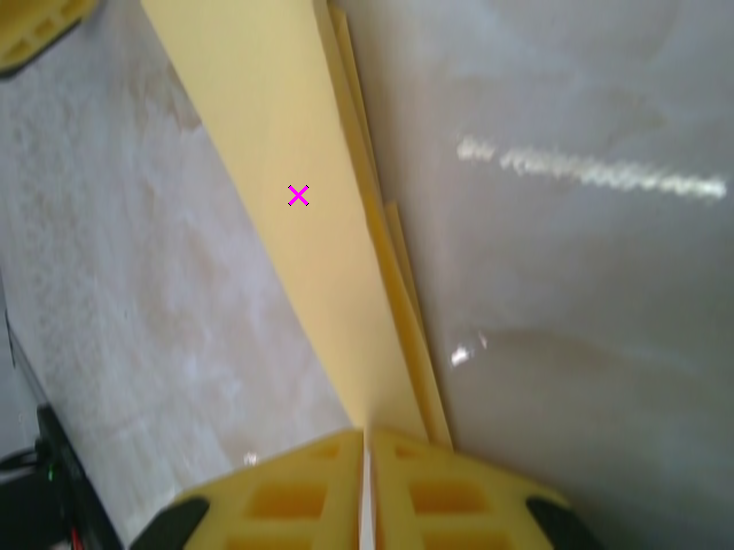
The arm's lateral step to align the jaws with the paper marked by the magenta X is 1.4 cm left.
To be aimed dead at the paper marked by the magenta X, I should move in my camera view up.
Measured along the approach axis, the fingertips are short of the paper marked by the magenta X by 2.0 cm.
